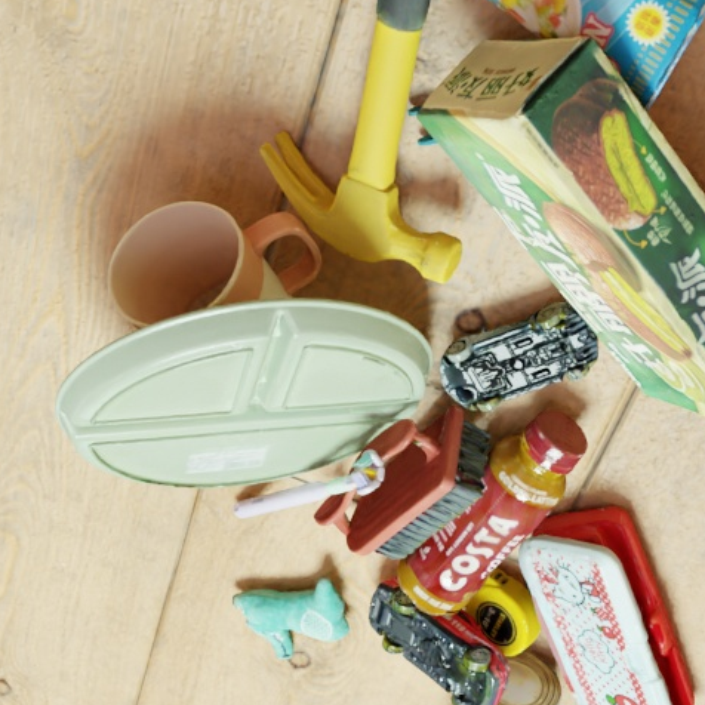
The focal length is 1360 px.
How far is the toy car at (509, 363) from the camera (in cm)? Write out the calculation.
Opposite edges: (442, 386), (594, 331)
Real size across the line of sight ≈ 10.2 cm
Size in pixels = √((594 − 442)² + (386 − 331)²) = 162 px
Depth = focal length × real size / size in pixels = 1360 × 10.2 / 162 = 85.6 cm
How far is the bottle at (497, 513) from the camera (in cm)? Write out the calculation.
Opposite edges: (575, 421), (414, 605)
Real size across the line of sight ≈ 16.5 cm
Size in pixels = √((575 − 414)² + (605 − 421)²) = 244 px
Depth = focal length × real size / size in pixels = 1360 × 16.5 / 244 = 92.0 cm
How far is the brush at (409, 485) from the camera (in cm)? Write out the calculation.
Opposite edges: (350, 549), (478, 426)
Real size across the line of sight ≈ 11.9 cm
Size in pixels = √((478 − 350)² + (549 − 426)²) = 178 px
Depth = focal length × real size / size in pixels = 1360 × 11.9 / 178 = 90.9 cm
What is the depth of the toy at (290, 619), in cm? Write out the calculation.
Opposite edges: (246, 623), (345, 607)
Real size across the line of sight ≈ 7.6 cm
Size in pixels = √((345 − 246)² + (623 − 607)²) = 100 px
Depth = focal length × real size / size in pixels = 1360 × 7.6 / 100 = 103.4 cm
